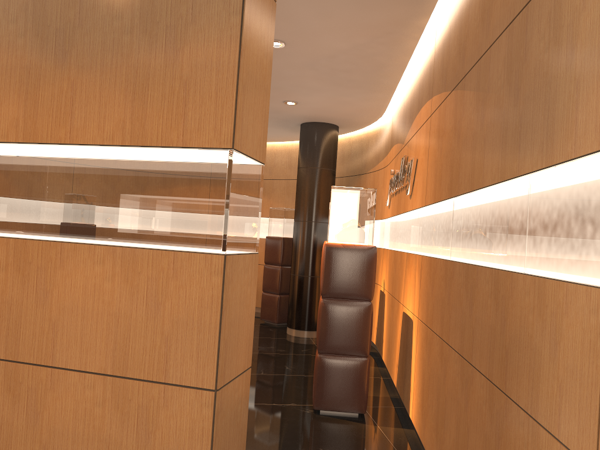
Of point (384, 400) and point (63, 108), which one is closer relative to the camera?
point (63, 108)

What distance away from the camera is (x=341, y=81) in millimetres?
5872

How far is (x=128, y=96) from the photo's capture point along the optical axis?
2.09 meters

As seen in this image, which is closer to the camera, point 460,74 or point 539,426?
point 539,426

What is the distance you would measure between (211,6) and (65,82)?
0.70 metres

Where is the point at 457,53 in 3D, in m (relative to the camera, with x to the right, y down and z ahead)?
(1.05, -1.15, 3.47)

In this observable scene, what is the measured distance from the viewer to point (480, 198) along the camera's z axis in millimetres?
2746

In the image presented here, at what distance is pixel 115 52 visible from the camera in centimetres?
211

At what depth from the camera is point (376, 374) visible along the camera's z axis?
6.03 m

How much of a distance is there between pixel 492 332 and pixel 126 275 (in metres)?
1.64

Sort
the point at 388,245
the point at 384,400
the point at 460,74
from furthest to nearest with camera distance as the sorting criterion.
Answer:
the point at 388,245 → the point at 384,400 → the point at 460,74

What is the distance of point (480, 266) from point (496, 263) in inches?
8.9

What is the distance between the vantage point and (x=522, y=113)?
7.22 feet

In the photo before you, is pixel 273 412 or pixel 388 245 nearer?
pixel 273 412

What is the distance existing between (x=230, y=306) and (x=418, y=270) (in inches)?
105

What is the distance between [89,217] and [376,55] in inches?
143

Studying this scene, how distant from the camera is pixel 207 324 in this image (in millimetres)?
1977

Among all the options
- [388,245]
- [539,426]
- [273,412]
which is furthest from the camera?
[388,245]

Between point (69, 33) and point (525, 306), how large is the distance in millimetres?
2160

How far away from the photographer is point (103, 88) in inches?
83.5

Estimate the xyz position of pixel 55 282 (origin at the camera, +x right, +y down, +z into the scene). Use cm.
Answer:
(-100, 24, 214)

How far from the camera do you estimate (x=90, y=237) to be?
212cm

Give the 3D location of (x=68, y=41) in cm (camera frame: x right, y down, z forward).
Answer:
(-97, -77, 217)
